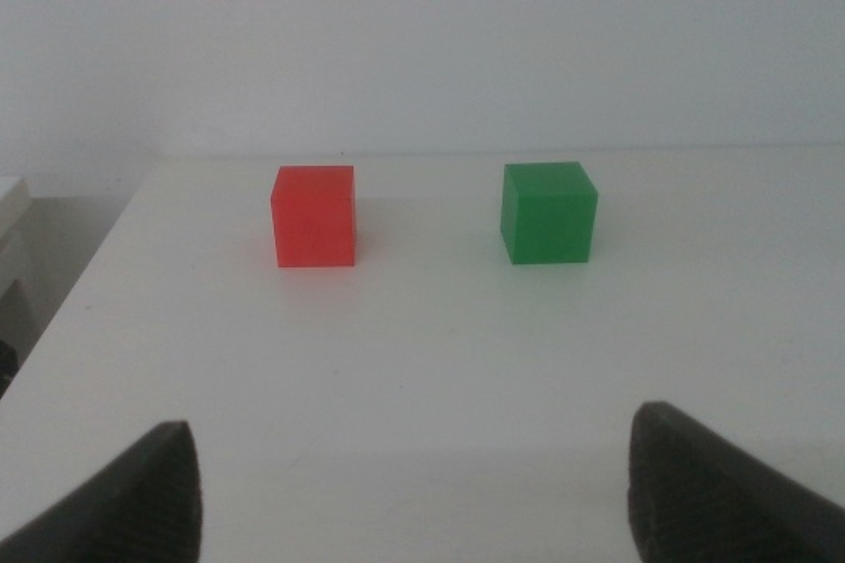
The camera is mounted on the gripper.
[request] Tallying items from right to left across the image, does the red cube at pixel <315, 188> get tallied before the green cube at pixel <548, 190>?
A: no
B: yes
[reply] A: no
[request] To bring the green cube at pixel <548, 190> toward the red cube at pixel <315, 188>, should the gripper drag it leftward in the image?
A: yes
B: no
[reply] A: yes
